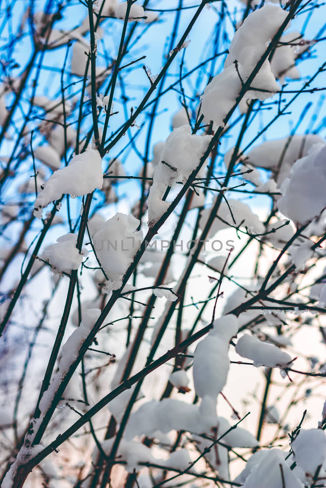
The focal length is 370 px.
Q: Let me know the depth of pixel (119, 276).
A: Pixel (119, 276) is at a depth of 469 millimetres.
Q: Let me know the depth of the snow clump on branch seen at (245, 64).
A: The snow clump on branch seen at (245, 64) is at a depth of 445 millimetres.
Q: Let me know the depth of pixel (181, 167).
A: Pixel (181, 167) is at a depth of 445 millimetres.
